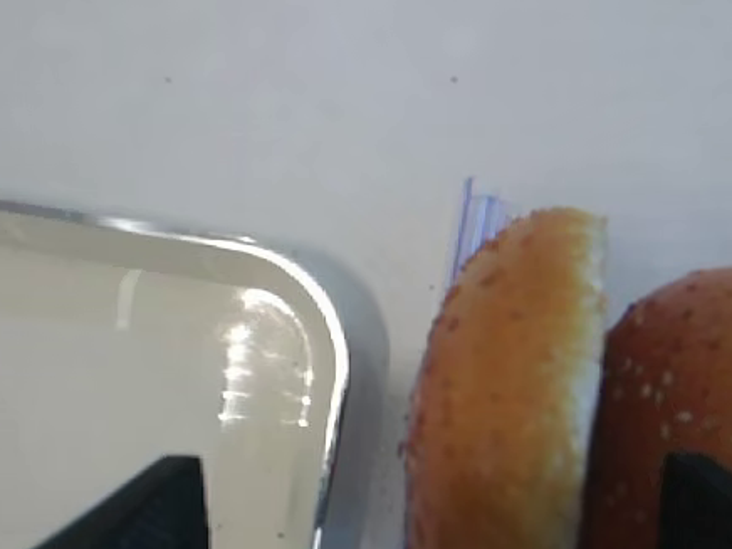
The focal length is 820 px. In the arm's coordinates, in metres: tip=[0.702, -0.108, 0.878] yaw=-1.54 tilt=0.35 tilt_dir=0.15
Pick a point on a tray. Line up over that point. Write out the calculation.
Tray: pixel (74, 348)
Going straight down, the gripper lands at: (433, 507)
Offset right in the image ≈ -0.093 m
Offset up in the image ≈ 0.019 m
Image right, in the arm's axes = (cos(yaw), sin(yaw)) = (cos(-1.54), sin(-1.54)) = (0.031, -1.000)
Image up, in the arm's axes = (-sin(yaw), cos(yaw)) = (1.000, 0.031)
Move = offset right · image right + offset up · image up = -0.093 · (0.031, -1.000) + 0.019 · (1.000, 0.031) = (0.016, 0.094) m
New position = tip + move = (0.702, -0.108) + (0.016, 0.094) = (0.718, -0.014) m
Length of the move = √(0.016² + 0.094²) = 0.095 m
Lined up already (within 0.02 m)? 0.095 ≥ 0.02, so no
